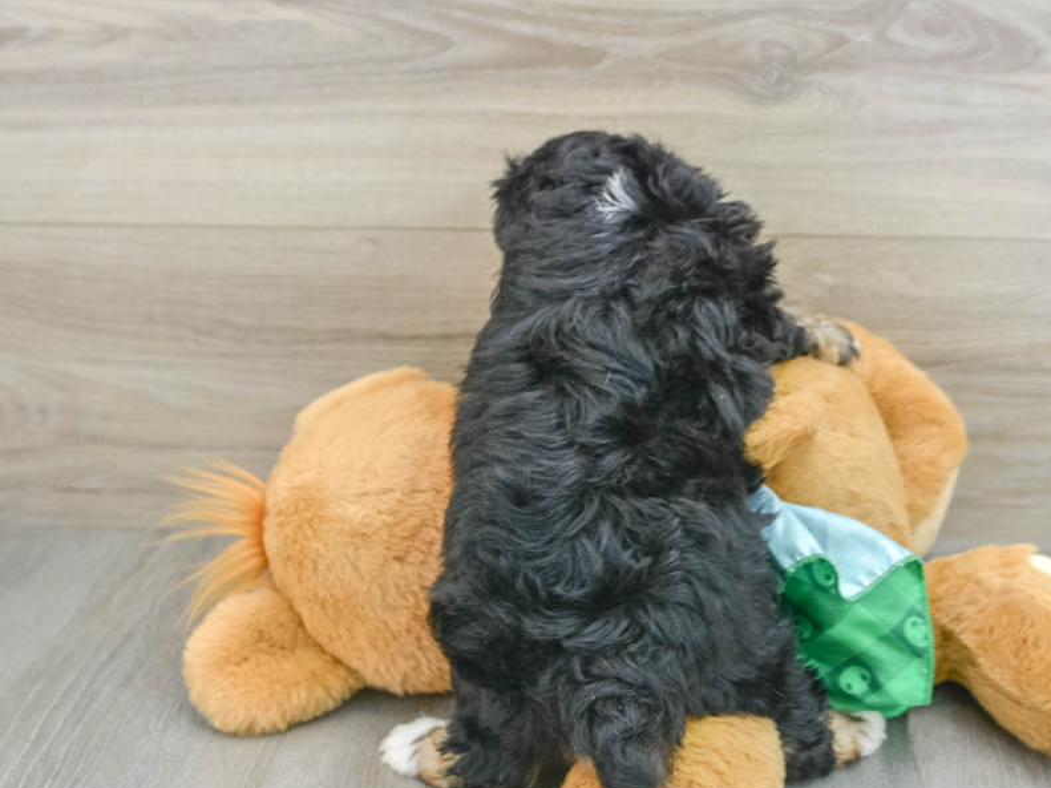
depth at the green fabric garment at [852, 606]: 56.8 cm
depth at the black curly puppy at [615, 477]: 50.8 cm
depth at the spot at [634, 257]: 53.1 cm
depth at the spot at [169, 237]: 72.5 cm
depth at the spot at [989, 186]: 69.7 cm
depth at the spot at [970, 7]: 66.7 cm
